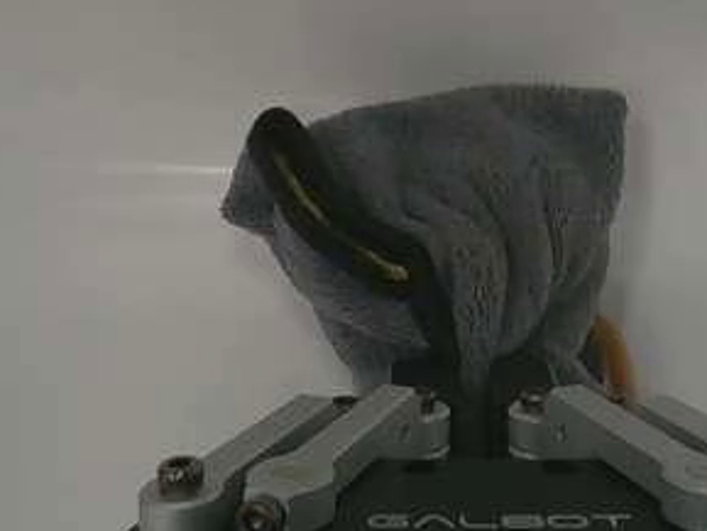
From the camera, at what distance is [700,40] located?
22.6 cm

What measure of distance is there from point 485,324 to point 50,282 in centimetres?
14.6

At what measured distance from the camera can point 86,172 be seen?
0.270 m

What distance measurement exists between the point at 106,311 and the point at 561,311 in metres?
0.136

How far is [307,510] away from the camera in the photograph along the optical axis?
0.122 metres

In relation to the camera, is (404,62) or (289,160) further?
(404,62)

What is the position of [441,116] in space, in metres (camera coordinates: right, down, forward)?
(0.019, -0.032, 0.202)

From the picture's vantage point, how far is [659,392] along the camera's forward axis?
0.778 feet

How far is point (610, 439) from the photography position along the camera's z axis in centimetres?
13.8

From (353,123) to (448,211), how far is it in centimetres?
3.1

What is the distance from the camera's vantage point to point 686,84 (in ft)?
0.764

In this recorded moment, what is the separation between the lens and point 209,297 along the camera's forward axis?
0.269m

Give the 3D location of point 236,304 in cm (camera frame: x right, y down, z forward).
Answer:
(-3.2, 1.0, 26.8)

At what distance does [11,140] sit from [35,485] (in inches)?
3.71

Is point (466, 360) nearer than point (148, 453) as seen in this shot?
Yes

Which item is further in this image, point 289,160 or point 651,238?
point 651,238

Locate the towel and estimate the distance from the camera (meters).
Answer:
[456, 209], 0.190 meters

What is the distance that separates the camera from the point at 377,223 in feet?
0.609
